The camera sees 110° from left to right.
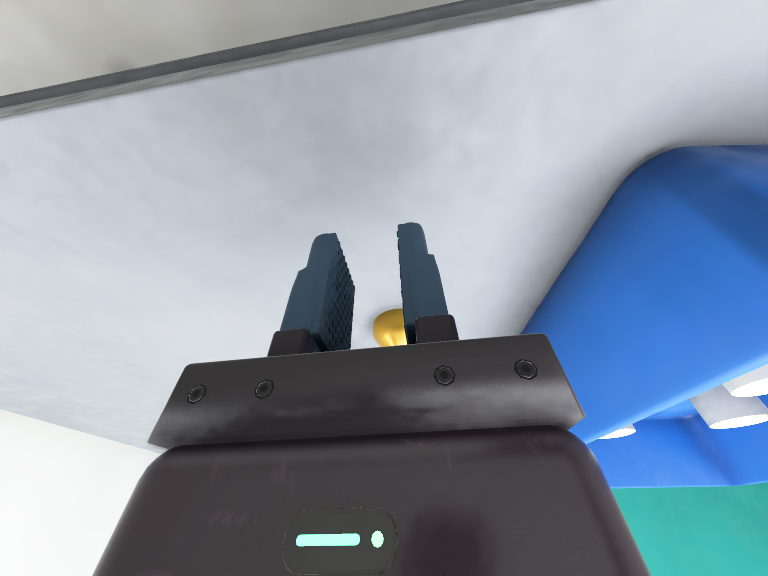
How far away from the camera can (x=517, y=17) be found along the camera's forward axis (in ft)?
0.398

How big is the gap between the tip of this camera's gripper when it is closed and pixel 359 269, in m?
0.106

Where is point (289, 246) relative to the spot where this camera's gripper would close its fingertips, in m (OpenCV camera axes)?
(-0.071, -0.020, 0.085)

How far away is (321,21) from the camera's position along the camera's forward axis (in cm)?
65.4

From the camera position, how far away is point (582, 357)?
0.212 metres

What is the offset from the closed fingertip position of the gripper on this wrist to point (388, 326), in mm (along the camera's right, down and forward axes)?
(9, 52, 140)

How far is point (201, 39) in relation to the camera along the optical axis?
26.59 inches

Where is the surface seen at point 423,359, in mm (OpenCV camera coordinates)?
(9, 17, 65)

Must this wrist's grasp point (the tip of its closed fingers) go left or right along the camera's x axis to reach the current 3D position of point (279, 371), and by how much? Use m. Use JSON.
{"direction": "left", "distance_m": 0.021}

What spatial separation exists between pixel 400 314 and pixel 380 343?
0.126 ft

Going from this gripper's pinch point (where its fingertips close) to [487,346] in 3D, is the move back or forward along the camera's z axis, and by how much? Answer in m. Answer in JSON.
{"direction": "back", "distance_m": 0.066}

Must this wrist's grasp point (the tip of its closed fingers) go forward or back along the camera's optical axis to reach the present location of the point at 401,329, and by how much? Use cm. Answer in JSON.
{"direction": "forward", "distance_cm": 13.7}

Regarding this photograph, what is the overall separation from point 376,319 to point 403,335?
36mm

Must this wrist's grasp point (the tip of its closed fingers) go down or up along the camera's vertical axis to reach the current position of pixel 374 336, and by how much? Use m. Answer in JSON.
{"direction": "down", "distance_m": 0.065}

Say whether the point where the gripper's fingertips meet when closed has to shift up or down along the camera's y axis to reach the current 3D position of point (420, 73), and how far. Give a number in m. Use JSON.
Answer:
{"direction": "up", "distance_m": 0.094}

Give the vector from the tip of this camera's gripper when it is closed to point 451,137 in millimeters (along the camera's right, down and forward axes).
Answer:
(44, -74, 27)

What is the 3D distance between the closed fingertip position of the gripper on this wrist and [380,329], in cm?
15.5

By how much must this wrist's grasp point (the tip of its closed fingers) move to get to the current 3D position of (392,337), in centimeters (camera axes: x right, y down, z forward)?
(1.3, 6.3, 13.9)

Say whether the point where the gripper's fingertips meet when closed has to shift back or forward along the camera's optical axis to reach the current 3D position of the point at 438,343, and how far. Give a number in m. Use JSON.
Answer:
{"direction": "back", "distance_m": 0.064}

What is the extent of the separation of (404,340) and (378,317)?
0.037 meters
